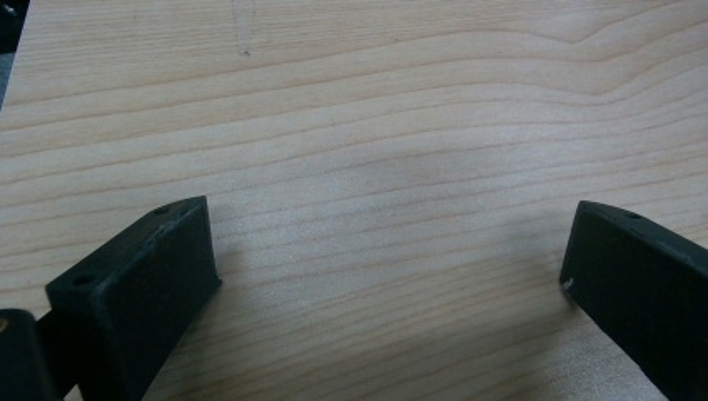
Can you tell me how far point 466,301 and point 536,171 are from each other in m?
0.048

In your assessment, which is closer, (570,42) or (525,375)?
(525,375)

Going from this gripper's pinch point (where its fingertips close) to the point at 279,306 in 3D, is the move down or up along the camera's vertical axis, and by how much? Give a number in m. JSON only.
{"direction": "down", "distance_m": 0.020}

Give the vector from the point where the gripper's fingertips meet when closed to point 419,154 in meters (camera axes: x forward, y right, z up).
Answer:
(0.001, 0.011, 0.022)

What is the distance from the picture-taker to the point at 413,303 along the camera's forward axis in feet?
0.312

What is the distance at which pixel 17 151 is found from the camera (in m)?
0.113

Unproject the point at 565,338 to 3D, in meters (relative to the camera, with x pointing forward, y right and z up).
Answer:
(0.092, 0.054, -0.035)

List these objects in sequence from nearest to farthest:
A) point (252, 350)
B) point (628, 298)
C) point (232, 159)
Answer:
point (628, 298) < point (252, 350) < point (232, 159)

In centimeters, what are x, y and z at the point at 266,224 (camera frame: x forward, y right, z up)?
(10.4, -2.5, -0.7)

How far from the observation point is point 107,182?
10.9 centimetres

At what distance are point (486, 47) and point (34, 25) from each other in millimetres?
170

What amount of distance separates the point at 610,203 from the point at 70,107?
0.574 feet

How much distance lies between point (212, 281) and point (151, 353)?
2.8cm

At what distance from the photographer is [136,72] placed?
0.127m

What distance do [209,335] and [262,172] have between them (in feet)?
0.156

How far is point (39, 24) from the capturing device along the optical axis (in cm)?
13.6

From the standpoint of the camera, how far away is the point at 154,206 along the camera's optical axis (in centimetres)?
10.5

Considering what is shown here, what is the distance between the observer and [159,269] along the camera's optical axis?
0.066m

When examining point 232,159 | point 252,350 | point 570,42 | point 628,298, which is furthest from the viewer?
point 570,42

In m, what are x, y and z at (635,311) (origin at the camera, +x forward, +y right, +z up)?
(0.068, 0.053, -0.021)

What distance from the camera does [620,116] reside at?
121 millimetres

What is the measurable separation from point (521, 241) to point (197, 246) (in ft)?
0.278

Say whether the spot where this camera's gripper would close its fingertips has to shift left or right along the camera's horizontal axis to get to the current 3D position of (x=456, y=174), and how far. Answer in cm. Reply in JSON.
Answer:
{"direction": "right", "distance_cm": 2.2}

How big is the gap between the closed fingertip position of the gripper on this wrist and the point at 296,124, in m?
0.043

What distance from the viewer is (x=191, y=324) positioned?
92 mm

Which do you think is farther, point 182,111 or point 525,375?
point 182,111

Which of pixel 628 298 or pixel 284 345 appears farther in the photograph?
pixel 284 345
